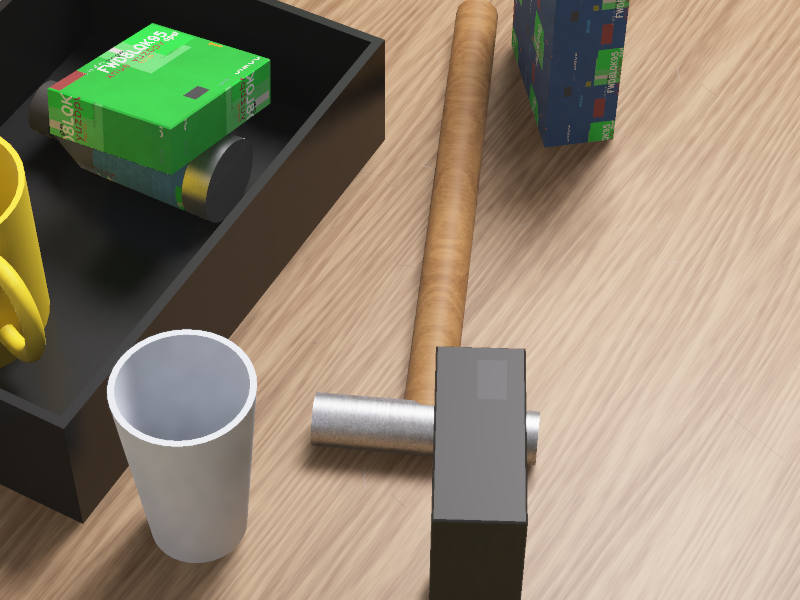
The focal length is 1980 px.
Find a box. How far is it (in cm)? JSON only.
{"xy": [479, 474], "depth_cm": 76.4}
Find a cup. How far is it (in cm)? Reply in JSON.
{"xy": [183, 406], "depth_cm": 92.3}
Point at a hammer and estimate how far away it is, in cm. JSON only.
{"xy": [438, 263], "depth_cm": 102.8}
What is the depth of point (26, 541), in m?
0.944
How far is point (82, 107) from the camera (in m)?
1.014
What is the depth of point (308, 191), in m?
1.050
